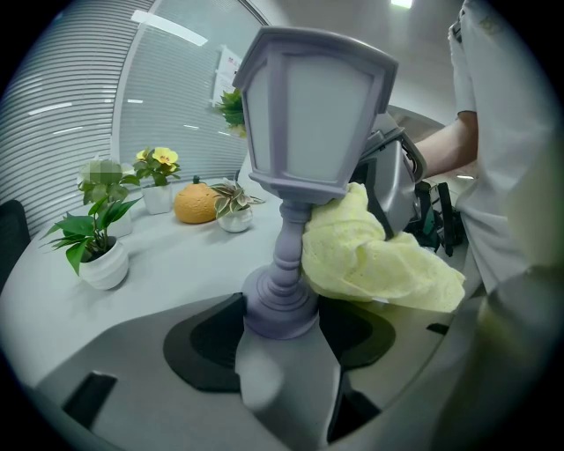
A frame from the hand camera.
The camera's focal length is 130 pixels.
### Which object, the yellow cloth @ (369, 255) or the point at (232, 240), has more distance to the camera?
the point at (232, 240)

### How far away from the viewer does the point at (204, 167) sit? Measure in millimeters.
761 millimeters

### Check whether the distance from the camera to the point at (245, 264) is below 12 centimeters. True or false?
false

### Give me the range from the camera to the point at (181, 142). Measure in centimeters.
55.9 centimeters

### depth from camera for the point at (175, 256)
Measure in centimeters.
14.7 centimeters

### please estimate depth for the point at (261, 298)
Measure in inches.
3.8 inches

